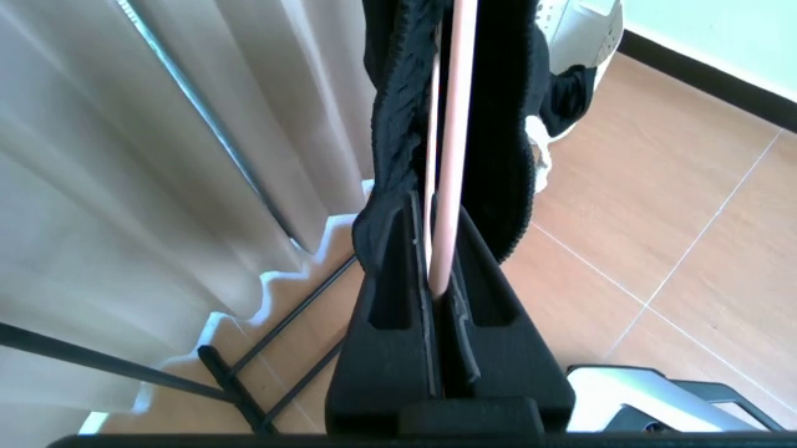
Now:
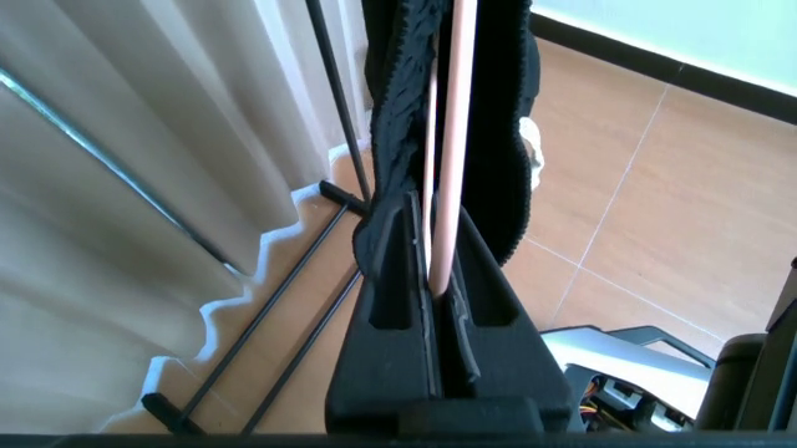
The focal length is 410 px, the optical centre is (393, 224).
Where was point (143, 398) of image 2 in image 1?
[199, 348]
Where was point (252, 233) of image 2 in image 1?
[320, 213]
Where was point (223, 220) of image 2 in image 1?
[298, 196]
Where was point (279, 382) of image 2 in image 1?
[322, 360]
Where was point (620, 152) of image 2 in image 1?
[712, 193]
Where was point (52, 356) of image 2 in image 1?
[133, 293]
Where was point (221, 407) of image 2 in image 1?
[266, 372]
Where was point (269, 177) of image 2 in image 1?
[347, 162]
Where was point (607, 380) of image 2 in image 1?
[663, 429]
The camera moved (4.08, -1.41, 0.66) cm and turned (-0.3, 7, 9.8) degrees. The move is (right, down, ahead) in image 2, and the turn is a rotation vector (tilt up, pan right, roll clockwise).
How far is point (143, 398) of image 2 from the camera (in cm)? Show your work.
Match in image 1: (199, 348)
Lens distortion: small
With the camera's turn undone = (199, 348) rotated by (0.3, -7, -9.8) degrees = (160, 391)
Disparity in x = 160 - 143 = 17 px
Pixels from centre = 160 - 393 = -233 px
Depth = (focal length · move right - pixels from centre · move ahead) / disparity = (410 · 4.08 - (-233) · 0.66) / 17 = (1672.8 - (-153.78)) / 17 = 1826.58 / 17 = 107.4 cm
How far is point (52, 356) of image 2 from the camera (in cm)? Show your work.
Match in image 1: (133, 293)
Lens distortion: small
With the camera's turn undone = (133, 293) rotated by (0.3, -7, -9.8) degrees = (75, 348)
Disparity in x = 75 - 52 = 23 px
Pixels from centre = 75 - 393 = -318 px
Depth = (focal length · move right - pixels from centre · move ahead) / disparity = (410 · 4.08 - (-318) · 0.66) / 23 = (1672.8 - (-209.88)) / 23 = 1882.68 / 23 = 81.9 cm
